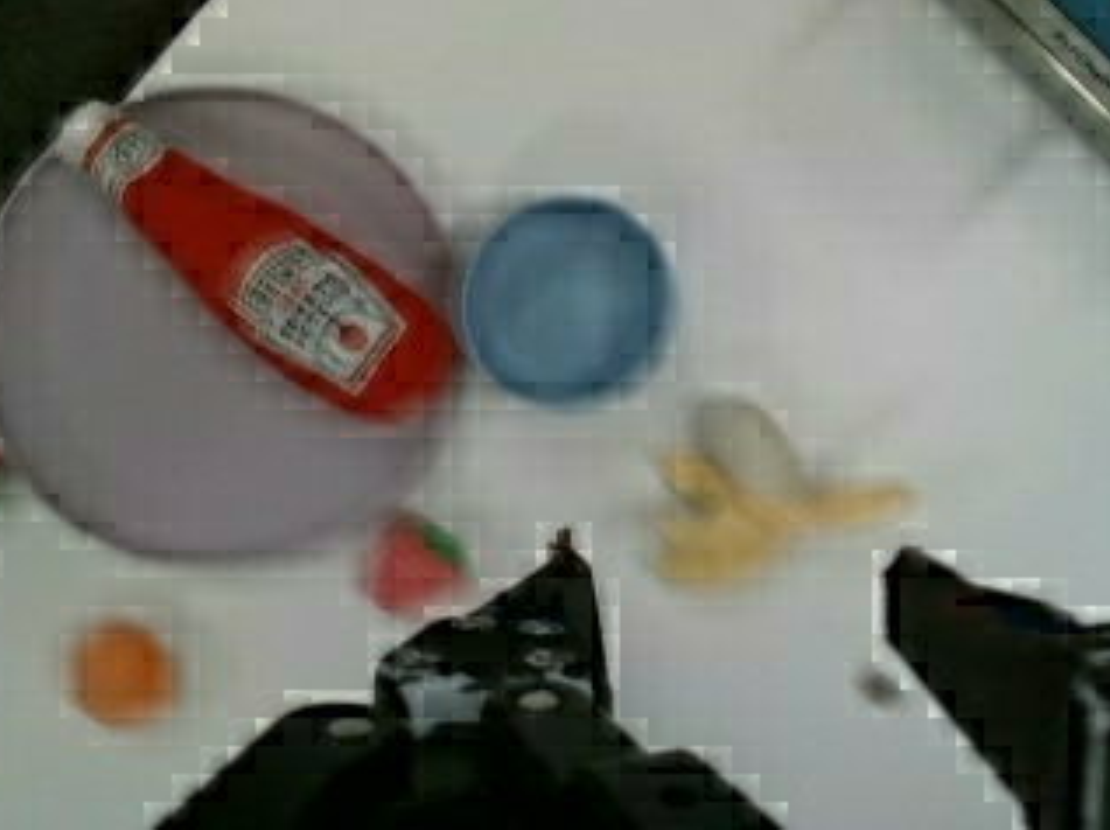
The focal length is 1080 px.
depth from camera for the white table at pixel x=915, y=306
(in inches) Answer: ~22.6 in
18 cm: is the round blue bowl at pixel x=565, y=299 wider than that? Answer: No
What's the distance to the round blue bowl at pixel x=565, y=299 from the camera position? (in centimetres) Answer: ~56.0 cm
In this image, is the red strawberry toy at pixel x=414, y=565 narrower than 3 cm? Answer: No
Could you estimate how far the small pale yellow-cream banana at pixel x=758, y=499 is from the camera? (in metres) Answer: ~0.558 m
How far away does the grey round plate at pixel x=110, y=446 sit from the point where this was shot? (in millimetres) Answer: ~568 mm
